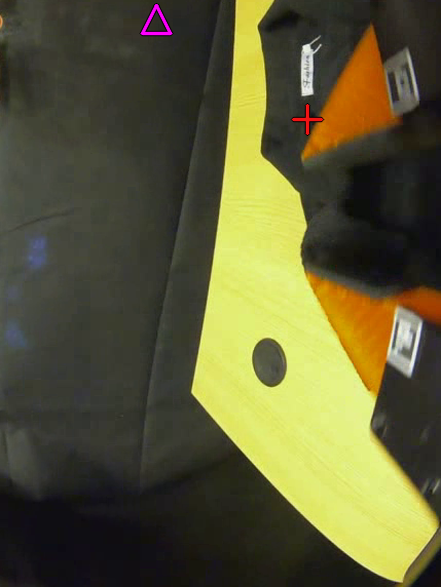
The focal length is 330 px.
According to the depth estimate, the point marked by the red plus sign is 23 cm from the camera.
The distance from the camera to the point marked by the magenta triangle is 34 cm.
